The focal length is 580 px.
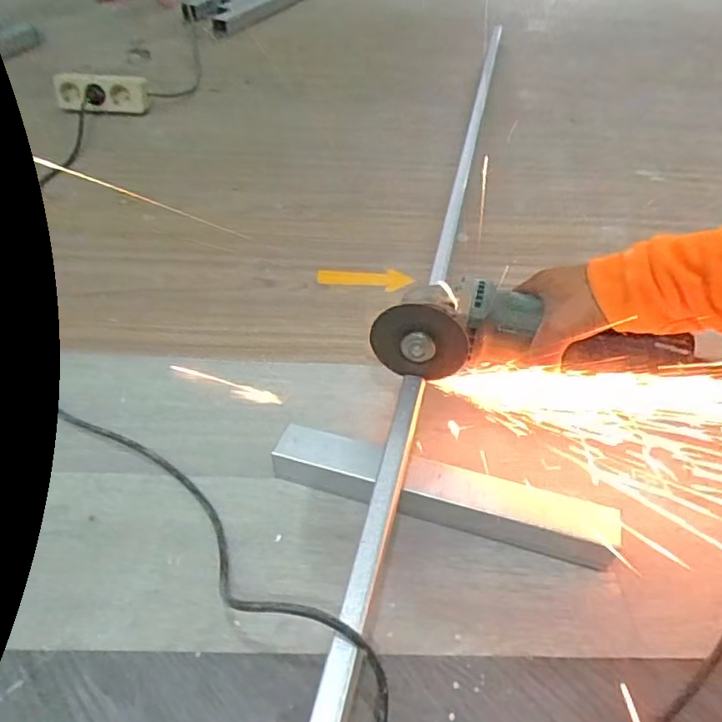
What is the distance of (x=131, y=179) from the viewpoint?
917 mm

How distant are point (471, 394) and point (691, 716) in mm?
281

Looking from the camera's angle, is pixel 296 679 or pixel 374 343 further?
pixel 374 343

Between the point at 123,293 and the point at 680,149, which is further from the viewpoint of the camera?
the point at 680,149

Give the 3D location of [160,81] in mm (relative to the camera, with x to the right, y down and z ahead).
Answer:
(-426, -594, 1239)

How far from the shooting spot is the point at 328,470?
0.505 metres

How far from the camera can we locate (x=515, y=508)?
48.2 centimetres

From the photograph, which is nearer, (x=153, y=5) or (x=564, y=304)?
(x=564, y=304)

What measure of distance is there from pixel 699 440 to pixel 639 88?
1170mm

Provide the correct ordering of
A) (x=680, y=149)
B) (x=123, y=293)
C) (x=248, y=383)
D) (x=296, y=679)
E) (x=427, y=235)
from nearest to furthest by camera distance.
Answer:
(x=296, y=679), (x=248, y=383), (x=123, y=293), (x=427, y=235), (x=680, y=149)

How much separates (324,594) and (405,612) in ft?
0.215

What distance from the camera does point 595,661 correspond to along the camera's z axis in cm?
43.9

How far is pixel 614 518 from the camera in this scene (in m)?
0.476

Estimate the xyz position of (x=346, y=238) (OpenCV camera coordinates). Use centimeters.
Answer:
(-2.1, -17.5, 82.9)

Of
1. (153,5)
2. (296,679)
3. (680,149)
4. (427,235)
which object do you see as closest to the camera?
(296,679)

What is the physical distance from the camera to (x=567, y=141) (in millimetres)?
1081

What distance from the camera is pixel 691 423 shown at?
0.480m

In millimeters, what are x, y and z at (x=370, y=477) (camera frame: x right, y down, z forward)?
(8, 99, 498)

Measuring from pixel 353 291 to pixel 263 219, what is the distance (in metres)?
0.205

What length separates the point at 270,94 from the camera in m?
1.169

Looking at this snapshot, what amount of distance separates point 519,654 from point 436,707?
76 mm

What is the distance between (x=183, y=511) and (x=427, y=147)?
0.806 meters

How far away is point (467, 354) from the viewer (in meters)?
0.505
